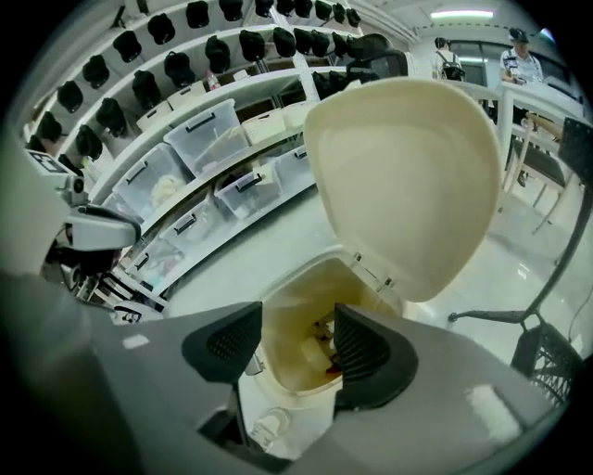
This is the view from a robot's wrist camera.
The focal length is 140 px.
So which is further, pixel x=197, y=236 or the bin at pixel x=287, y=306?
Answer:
Pixel x=197, y=236
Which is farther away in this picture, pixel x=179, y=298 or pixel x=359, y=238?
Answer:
Pixel x=179, y=298
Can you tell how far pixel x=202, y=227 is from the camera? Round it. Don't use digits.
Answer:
Eighty-seven centimetres
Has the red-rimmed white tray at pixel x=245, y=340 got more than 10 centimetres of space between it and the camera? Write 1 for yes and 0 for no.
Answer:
Not in view
